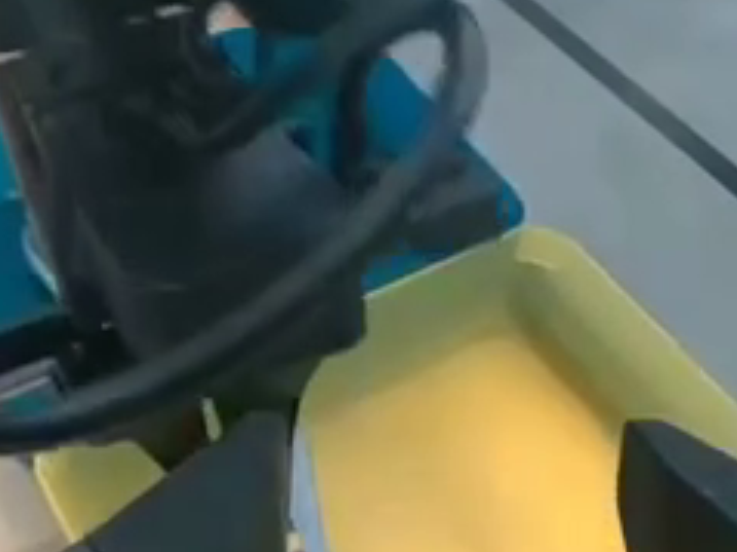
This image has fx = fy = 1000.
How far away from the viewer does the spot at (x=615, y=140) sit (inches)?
80 inches

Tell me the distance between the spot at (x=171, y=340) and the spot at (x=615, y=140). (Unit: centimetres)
191 centimetres

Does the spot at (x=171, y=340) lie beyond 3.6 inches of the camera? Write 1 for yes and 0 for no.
1

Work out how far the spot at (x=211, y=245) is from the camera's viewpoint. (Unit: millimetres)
208 millimetres

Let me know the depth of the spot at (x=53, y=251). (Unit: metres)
0.24 metres

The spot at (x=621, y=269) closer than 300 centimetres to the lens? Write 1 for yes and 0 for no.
1

